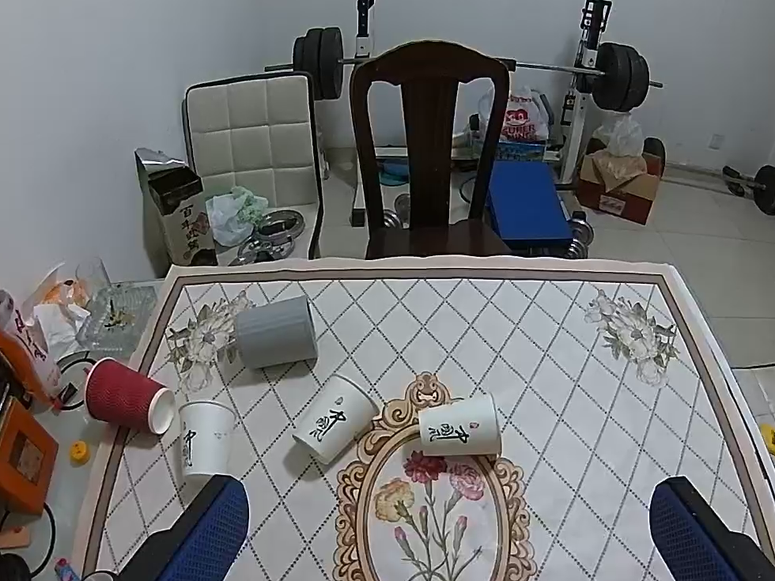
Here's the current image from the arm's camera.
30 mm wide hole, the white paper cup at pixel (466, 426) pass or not Nope
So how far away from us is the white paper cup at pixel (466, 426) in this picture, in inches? I'd estimate 20.9 in.
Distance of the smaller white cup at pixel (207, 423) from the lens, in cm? It's 50.8 cm away.
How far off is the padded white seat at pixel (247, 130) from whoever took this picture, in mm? It's roughly 1283 mm from the lens.
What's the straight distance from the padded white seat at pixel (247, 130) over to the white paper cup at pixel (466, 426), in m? Roughly 1.216 m.
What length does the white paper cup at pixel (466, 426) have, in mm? I'd put the white paper cup at pixel (466, 426) at 88 mm.
